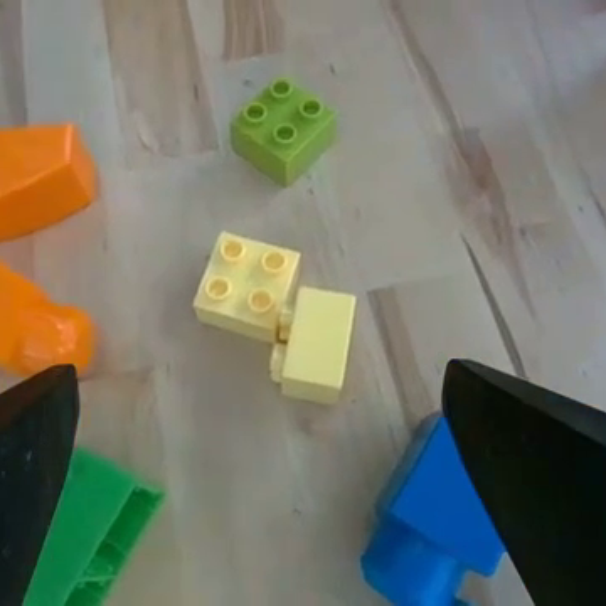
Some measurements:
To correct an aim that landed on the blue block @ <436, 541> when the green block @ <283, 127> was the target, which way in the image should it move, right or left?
left
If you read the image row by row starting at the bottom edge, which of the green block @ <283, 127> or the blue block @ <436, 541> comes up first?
the blue block
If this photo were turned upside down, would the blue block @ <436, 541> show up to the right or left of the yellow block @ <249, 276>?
left
